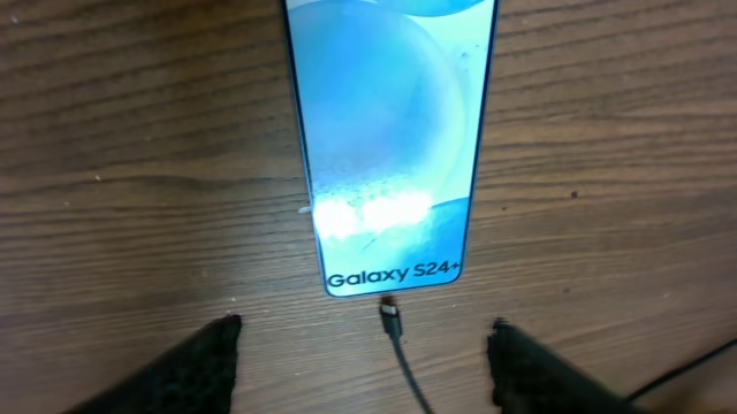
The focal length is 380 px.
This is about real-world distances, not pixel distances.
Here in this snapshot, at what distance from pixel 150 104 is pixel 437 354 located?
0.225m

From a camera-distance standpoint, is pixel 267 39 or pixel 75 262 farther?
pixel 75 262

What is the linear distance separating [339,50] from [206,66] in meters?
0.049

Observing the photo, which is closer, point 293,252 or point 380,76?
point 380,76

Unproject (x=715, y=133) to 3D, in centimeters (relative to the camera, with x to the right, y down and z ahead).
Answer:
(17.6, -3.8, 18.8)

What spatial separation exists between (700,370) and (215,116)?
44.2 centimetres

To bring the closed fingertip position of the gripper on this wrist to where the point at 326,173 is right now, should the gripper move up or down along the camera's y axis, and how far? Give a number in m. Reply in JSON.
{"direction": "up", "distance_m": 0.049}

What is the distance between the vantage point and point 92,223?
16.4 centimetres

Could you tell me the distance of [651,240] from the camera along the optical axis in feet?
0.742

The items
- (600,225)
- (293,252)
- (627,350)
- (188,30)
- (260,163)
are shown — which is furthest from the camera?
(627,350)

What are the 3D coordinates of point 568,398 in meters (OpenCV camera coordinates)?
(0.033, 0.032, 0.062)

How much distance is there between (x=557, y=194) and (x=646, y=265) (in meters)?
0.101

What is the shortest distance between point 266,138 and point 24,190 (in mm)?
101

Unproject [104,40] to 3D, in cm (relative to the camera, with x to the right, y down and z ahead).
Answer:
(-9.1, -5.7, 12.7)

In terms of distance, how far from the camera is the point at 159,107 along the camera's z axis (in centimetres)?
14.2

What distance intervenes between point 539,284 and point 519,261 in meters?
0.028

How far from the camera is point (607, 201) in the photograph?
0.203 metres

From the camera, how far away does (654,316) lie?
273mm

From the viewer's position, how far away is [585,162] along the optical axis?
18.6cm

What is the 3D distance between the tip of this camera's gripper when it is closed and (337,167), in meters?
0.082

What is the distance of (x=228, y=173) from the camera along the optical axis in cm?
16.1

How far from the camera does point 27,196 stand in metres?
0.153

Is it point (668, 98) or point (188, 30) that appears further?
point (668, 98)

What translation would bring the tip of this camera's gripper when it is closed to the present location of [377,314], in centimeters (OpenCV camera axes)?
(0.6, 3.1, 13.1)

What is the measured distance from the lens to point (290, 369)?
0.799ft

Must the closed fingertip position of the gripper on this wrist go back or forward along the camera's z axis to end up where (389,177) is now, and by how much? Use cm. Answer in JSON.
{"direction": "forward", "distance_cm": 7.0}

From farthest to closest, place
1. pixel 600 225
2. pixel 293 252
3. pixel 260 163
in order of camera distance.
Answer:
pixel 600 225 > pixel 293 252 > pixel 260 163
